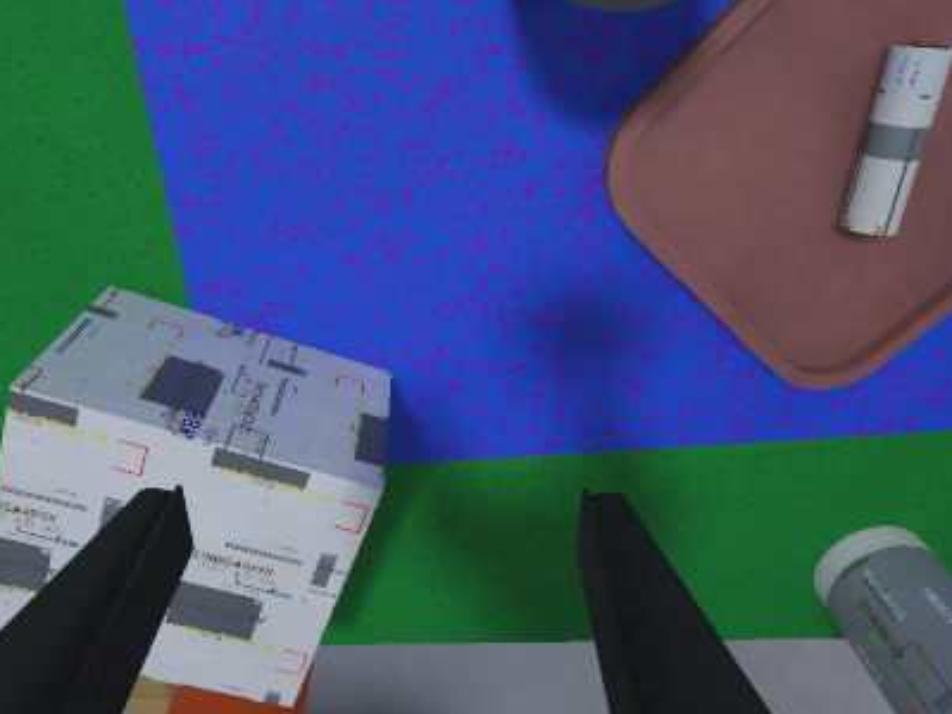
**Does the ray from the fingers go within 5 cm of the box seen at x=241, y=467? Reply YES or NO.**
NO

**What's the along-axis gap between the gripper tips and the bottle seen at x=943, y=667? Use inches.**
5.1 in

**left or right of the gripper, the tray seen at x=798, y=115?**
right

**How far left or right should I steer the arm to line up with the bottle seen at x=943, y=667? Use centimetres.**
right by 22.6 cm

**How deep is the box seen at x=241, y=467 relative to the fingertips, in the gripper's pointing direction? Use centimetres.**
11.4 cm

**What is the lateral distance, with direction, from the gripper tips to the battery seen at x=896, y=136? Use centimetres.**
right by 17.8 cm

